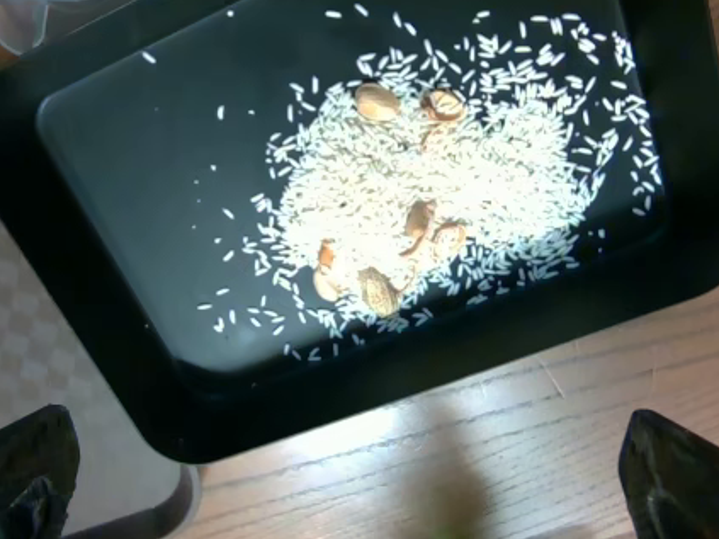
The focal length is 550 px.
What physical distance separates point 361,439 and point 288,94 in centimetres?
18.5

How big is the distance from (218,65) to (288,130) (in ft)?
0.13

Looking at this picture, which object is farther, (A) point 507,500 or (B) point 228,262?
(A) point 507,500

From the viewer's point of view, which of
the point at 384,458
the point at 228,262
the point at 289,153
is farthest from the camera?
the point at 384,458

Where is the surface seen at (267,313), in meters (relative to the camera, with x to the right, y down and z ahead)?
(-0.045, 0.022, 0.271)

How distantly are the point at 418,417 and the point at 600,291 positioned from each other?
0.11 meters

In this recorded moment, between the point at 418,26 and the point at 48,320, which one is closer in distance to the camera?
the point at 418,26

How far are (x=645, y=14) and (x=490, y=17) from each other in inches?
2.29

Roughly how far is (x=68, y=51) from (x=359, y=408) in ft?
0.61

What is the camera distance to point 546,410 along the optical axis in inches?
11.67

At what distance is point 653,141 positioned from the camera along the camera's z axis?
24.0 cm

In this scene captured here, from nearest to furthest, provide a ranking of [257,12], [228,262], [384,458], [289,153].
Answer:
1. [257,12]
2. [289,153]
3. [228,262]
4. [384,458]

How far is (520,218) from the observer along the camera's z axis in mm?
252

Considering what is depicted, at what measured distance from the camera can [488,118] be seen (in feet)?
0.77

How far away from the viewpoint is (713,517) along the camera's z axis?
0.07 metres

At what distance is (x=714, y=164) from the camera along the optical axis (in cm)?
21.7

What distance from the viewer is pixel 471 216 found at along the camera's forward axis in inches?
9.86

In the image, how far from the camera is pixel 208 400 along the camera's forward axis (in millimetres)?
288

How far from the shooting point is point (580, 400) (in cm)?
29.4

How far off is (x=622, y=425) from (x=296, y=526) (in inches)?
7.56

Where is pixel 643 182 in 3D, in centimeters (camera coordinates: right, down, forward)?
(12.6, -3.9, 24.7)

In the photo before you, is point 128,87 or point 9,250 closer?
point 128,87

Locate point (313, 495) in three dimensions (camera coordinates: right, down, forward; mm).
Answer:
(-27, 130, 319)
